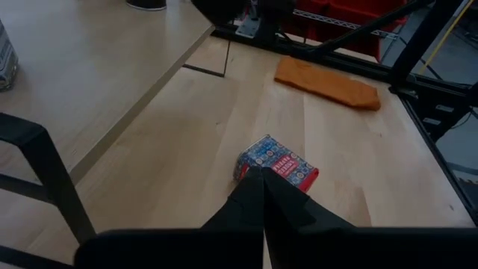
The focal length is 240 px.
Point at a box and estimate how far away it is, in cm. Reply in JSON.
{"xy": [266, 154], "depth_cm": 29.3}
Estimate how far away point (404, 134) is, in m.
0.470
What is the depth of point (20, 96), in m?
0.143
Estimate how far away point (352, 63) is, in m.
0.640
